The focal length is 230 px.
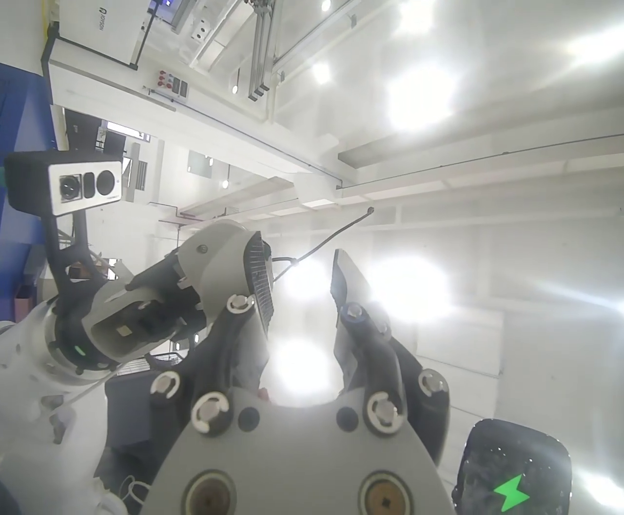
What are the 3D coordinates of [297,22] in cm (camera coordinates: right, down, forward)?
(-12.5, -464.0, 433.4)

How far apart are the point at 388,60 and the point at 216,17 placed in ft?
12.463

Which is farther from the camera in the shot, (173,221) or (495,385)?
(173,221)

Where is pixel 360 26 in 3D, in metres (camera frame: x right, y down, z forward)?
(0.947, -3.821, 3.628)

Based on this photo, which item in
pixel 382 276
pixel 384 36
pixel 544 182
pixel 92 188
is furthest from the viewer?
pixel 382 276

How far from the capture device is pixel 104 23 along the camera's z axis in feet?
8.246

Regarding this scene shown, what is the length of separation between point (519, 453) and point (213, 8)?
23.633ft

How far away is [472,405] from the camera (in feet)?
16.497

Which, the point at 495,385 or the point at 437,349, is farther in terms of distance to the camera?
the point at 437,349

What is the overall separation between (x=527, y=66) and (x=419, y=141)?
95.01 inches

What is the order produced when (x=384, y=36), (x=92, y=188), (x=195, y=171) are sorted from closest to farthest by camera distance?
1. (x=92, y=188)
2. (x=384, y=36)
3. (x=195, y=171)

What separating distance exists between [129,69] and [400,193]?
6.248m

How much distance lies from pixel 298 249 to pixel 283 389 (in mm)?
4825

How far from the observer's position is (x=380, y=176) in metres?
6.661

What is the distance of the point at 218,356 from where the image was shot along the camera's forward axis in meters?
0.078

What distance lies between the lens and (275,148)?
525.6 cm

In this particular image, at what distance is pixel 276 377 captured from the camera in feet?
26.322

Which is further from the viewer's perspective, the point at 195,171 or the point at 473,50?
the point at 195,171

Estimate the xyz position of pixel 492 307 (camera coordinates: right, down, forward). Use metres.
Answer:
(4.215, 1.129, 5.022)

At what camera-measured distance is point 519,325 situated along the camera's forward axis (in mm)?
4514

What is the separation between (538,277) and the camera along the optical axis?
4.380 m

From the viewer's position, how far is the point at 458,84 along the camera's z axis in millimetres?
4356

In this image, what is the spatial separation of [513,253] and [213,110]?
6.768 metres
